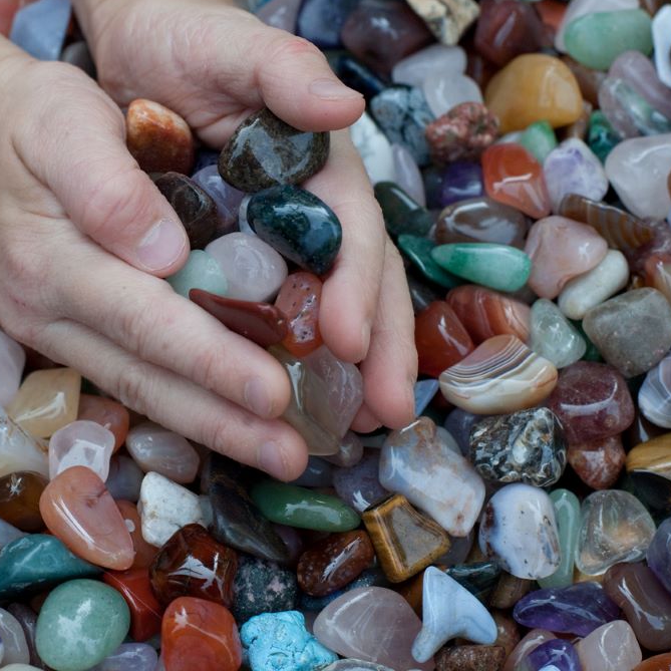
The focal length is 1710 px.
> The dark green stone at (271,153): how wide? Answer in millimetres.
21 mm.
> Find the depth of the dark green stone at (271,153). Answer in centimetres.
46.3 cm.
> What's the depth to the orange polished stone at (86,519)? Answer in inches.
17.7 in.
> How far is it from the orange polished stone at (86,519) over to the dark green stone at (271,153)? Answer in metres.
0.109 m.
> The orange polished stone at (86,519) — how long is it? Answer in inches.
1.2 in.
